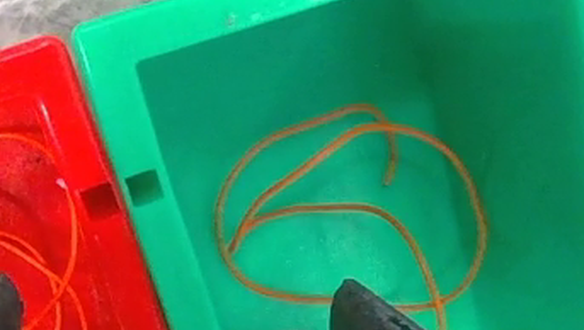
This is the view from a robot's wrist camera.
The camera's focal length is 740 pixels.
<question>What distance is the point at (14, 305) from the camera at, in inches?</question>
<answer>The depth is 5.5 in.</answer>
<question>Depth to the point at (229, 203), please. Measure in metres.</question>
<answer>About 0.236 m.</answer>
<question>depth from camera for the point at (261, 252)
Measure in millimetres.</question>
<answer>243 mm or so.</answer>
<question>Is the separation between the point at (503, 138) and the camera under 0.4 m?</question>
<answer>yes</answer>
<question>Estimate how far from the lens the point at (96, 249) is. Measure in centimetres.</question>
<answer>It's 15.1 cm away.</answer>
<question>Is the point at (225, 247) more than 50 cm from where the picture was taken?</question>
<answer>no</answer>
